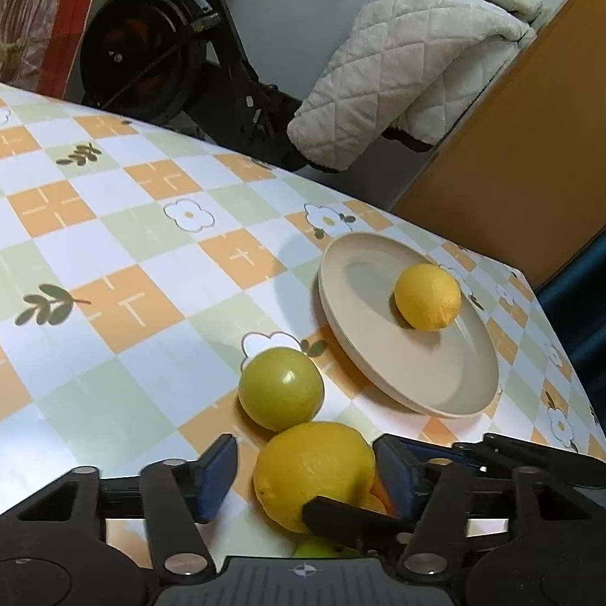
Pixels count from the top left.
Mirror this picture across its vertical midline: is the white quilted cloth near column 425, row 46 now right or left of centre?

left

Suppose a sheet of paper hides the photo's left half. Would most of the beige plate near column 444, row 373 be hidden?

no

